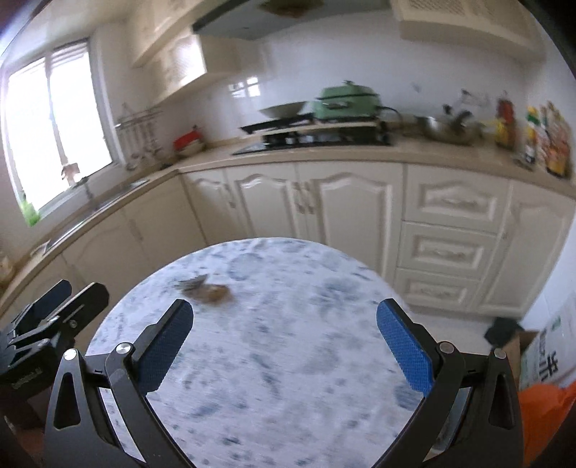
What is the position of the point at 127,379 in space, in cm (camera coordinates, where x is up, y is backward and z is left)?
(-4.6, -4.6, 4.9)

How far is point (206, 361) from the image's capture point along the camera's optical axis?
0.251 meters

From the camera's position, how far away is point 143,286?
40.9cm

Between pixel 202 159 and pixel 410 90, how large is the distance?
126.1 cm

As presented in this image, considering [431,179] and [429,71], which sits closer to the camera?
[431,179]

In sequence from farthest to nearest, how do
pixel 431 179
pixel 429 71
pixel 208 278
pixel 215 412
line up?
1. pixel 429 71
2. pixel 431 179
3. pixel 208 278
4. pixel 215 412

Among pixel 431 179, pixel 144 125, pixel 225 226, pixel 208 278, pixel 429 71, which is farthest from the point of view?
pixel 144 125

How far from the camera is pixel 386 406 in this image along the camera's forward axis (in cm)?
15.7

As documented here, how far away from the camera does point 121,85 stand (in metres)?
1.119

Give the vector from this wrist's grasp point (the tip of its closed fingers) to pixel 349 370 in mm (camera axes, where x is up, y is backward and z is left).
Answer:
(-115, -78, -74)

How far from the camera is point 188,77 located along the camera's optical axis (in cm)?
111.3

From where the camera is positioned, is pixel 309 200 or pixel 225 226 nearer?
pixel 309 200

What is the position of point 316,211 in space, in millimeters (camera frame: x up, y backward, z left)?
(99, -898, -139)

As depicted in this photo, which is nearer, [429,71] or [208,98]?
[429,71]

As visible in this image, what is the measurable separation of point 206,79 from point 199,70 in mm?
168

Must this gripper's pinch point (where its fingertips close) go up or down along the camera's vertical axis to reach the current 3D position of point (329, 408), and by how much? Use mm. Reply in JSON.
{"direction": "down", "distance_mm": 142}

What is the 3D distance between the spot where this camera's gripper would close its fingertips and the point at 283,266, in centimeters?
25.9

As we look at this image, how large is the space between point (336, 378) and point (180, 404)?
0.637ft

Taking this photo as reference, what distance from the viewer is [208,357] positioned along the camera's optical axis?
25.6 centimetres

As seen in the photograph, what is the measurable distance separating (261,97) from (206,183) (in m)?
0.720

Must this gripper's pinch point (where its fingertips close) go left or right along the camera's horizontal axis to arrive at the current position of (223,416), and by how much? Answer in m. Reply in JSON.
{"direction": "left", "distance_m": 0.068}

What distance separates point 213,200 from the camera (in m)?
1.201

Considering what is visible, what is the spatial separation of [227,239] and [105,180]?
1104 millimetres

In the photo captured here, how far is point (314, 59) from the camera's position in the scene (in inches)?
38.45

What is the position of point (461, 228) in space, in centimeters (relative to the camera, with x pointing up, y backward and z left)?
(2.7, -59.7, -63.5)

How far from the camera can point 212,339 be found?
281 millimetres

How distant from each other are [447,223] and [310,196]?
0.540 meters
